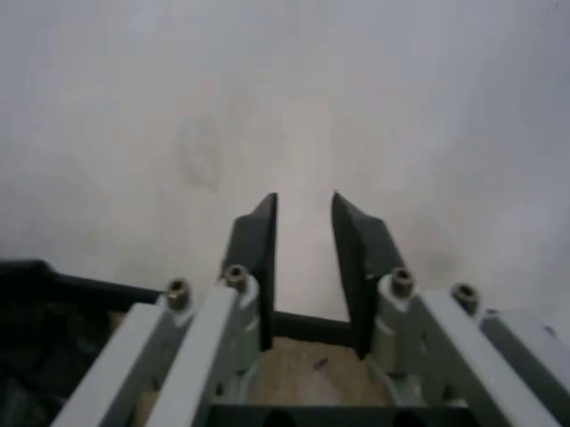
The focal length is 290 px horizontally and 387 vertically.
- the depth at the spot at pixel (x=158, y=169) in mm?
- Somewhere near 386 mm.
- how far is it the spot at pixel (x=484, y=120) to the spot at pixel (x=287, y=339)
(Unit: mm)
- Somewhere around 418 mm.
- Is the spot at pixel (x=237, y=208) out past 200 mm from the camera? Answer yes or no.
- Yes.
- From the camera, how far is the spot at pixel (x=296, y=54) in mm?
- That's 323 mm.
